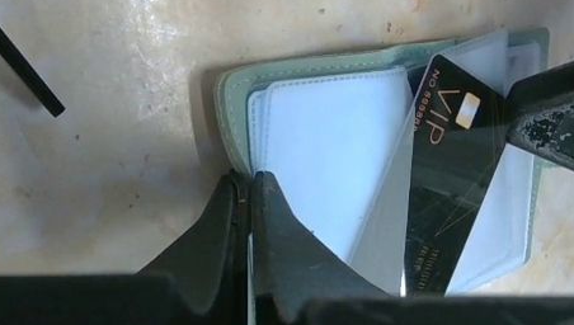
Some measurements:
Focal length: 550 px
Q1. Pixel <145, 307> or pixel <147, 248>: which one is farther away from the camera? Reply in plain English.
A1. Between pixel <145, 307> and pixel <147, 248>, the object deeper in the scene is pixel <147, 248>.

Q2. Estimate the distance from the camera to pixel <135, 45>. Reply in plain English.
A2. The range from the camera to pixel <135, 45> is 12.6 cm.

Q3. Estimate the camera's range to pixel <541, 78>. Reply in plain English.
A3. The camera is separated from pixel <541, 78> by 19.4 cm.

Q4. Pixel <541, 78> to pixel <32, 234>, how far? Reply in plain English.
A4. The direct distance between pixel <541, 78> and pixel <32, 234> works out to 16.9 cm.

Q5. How far away from the viewer does pixel <76, 109> sit? Reply in plain English.
A5. Looking through the camera, pixel <76, 109> is about 12.3 cm away.

Q6. Between pixel <135, 45> and pixel <147, 248>, what's the distance? Reply in plain English.
A6. From pixel <135, 45> to pixel <147, 248> it is 5.3 cm.

